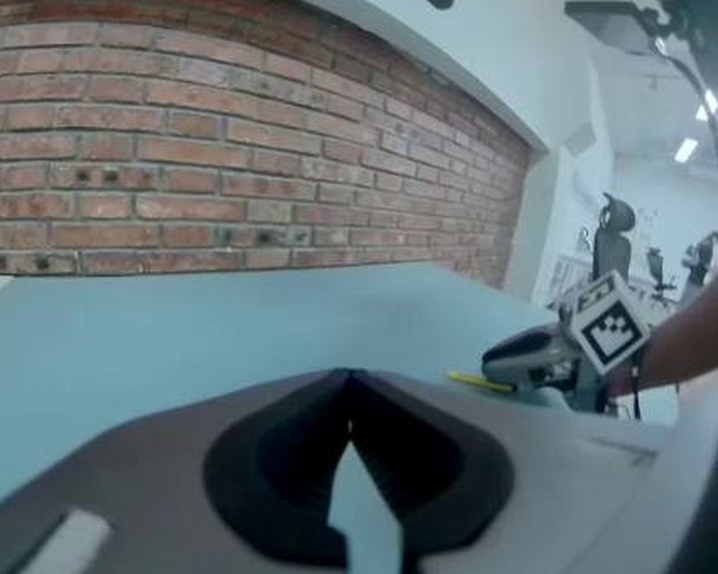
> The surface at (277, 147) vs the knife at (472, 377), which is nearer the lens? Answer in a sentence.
It's the knife at (472, 377).
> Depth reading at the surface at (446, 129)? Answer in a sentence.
It's about 78 cm away.
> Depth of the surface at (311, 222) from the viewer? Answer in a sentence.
I'd estimate 63 cm.
